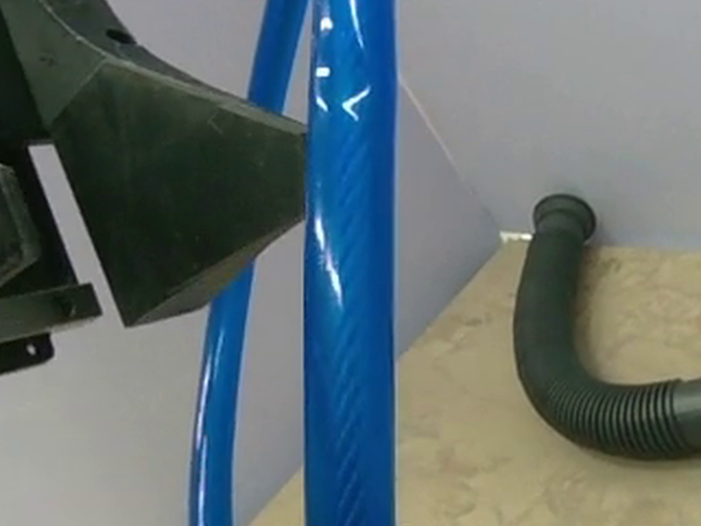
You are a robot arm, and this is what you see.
Q1. the depth at the point at (557, 498)? Use a full sentence.
A1. From the lens, the point at (557, 498) is about 61 centimetres away.

Q2. the depth at the point at (461, 212)? Use a full sentence.
A2. From the lens, the point at (461, 212) is about 93 centimetres away.

Q3. the depth at the point at (188, 345)? Use a full sentence.
A3. From the lens, the point at (188, 345) is about 79 centimetres away.

Q4. the depth at the point at (557, 489)? Use a full sentence.
A4. From the lens, the point at (557, 489) is about 62 centimetres away.

Q5. the depth at the point at (46, 302)? Use a full sentence.
A5. From the lens, the point at (46, 302) is about 22 centimetres away.

Q6. the depth at the point at (485, 457)? Use a full sentence.
A6. From the lens, the point at (485, 457) is about 69 centimetres away.

Q7. distance camera the point at (424, 243)
Use a full sentence.
A7. Looking through the camera, the point at (424, 243) is about 91 centimetres away.

